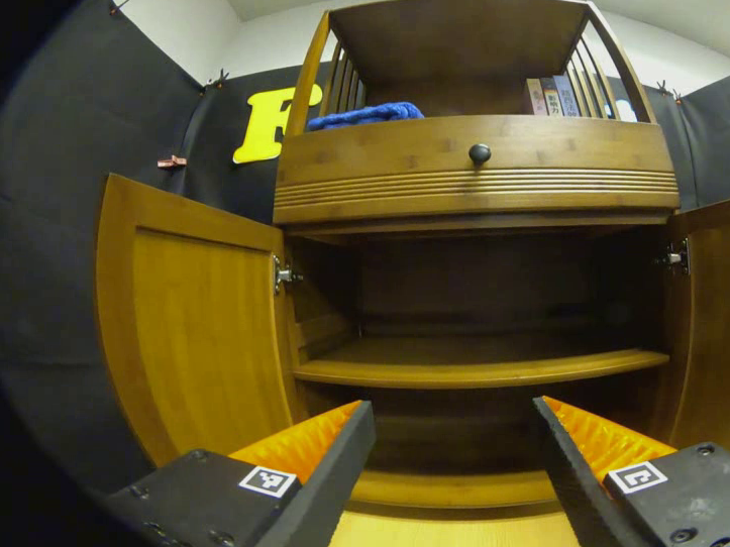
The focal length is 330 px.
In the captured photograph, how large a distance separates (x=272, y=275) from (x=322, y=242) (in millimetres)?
195

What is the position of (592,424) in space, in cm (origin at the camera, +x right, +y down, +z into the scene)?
(8.5, 7.3, 9.2)

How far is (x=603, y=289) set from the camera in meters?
0.552

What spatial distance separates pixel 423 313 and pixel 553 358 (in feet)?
1.249

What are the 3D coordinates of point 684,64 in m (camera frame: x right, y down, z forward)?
(1.464, -1.193, 0.629)

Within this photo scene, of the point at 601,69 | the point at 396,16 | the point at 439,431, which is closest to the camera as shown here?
the point at 601,69

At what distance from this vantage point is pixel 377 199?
1.305 ft

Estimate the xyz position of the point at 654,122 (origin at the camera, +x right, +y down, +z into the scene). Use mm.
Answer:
(410, -256, 279)

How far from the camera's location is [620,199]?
0.297 metres

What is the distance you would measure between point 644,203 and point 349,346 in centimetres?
58.7

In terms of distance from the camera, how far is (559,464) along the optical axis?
3.22 inches

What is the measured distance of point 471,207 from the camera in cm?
36.1

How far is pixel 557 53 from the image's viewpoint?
527mm

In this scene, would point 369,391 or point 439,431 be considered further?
point 369,391

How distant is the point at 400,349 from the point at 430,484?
315 millimetres

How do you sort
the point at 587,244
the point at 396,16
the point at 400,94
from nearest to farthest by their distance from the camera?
the point at 396,16 → the point at 587,244 → the point at 400,94

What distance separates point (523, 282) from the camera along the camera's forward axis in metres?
0.687

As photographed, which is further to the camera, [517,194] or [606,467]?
[517,194]

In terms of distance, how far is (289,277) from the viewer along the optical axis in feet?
1.481

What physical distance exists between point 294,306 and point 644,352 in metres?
0.528

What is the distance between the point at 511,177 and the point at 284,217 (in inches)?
12.05

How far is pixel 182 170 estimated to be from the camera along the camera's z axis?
0.979 meters

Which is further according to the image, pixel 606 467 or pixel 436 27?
pixel 436 27
